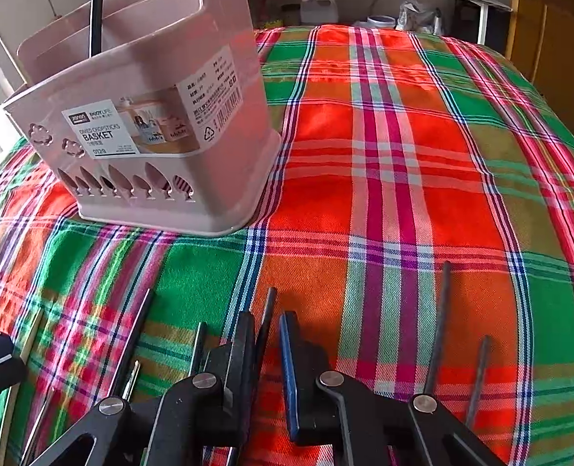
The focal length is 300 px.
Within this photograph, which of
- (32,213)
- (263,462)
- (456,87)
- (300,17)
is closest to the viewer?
(263,462)

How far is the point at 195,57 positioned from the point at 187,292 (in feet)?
0.352

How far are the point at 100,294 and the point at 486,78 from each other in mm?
406

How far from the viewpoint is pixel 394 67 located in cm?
26.7

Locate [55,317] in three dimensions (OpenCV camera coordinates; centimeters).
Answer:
(-14.1, 5.1, 13.9)

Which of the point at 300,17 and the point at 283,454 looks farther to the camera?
the point at 300,17

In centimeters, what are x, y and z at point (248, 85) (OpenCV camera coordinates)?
(-1.9, -7.9, 14.8)

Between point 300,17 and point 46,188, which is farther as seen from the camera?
point 300,17

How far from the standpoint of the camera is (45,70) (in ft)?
0.422

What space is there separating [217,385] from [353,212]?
0.111 meters

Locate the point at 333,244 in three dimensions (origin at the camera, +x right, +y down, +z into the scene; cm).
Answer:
(2.2, 0.5, 14.5)

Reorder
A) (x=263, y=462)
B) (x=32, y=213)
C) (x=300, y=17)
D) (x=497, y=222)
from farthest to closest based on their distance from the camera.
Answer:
(x=300, y=17), (x=32, y=213), (x=497, y=222), (x=263, y=462)

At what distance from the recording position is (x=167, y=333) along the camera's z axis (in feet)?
0.425

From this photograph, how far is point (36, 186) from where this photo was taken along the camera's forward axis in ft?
0.747

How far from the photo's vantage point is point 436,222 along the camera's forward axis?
14.4 cm

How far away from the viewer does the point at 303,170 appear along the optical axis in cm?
18.0

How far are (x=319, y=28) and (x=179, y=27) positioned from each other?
397 millimetres

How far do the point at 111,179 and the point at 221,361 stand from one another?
0.402ft

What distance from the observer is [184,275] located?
0.483 feet

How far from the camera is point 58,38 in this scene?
0.435 ft

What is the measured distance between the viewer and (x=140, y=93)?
96mm

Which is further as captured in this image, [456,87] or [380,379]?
[456,87]

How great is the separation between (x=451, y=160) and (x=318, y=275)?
0.394ft
